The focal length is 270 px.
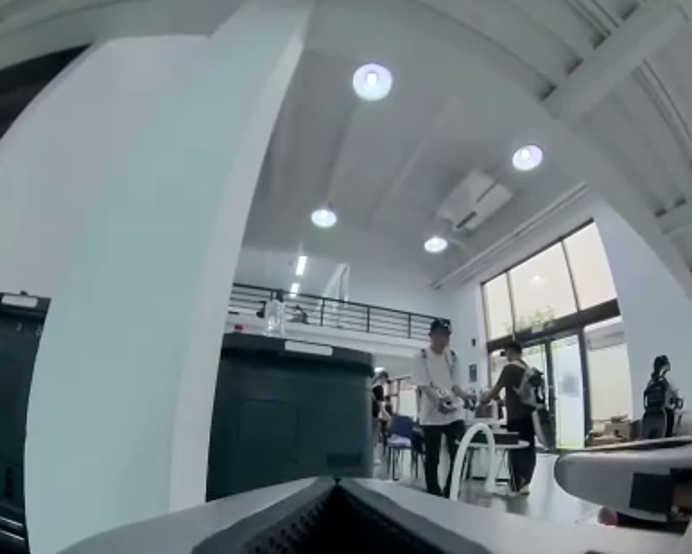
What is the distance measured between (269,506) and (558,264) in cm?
667.6

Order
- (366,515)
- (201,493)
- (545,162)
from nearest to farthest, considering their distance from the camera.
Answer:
1. (366,515)
2. (201,493)
3. (545,162)

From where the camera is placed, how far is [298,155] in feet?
17.060

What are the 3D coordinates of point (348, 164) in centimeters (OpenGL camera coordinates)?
(6.2, 220.7, -533.1)

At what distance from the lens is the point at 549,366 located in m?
4.645

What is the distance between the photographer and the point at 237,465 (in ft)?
1.741

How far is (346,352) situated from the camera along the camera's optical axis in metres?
0.713

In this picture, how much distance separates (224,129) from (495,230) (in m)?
6.679

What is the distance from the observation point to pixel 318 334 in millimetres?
5798

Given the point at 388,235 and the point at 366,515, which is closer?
the point at 366,515

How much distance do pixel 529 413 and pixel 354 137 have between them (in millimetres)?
4961

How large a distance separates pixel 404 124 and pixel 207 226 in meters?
5.130

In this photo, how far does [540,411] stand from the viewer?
222.4 cm

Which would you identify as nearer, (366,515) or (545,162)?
(366,515)

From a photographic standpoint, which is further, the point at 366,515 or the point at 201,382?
the point at 201,382

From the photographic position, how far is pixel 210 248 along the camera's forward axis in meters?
0.347

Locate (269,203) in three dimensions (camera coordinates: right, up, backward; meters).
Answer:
(-1.664, 1.676, -6.028)

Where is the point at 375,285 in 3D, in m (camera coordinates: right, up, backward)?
(0.730, -0.210, -6.746)

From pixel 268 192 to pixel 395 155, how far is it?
2.729 metres

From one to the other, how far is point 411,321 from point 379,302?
3.243 feet

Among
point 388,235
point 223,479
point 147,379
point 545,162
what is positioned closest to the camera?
point 147,379

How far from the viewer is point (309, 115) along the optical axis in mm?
4565

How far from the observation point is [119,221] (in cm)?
31.3
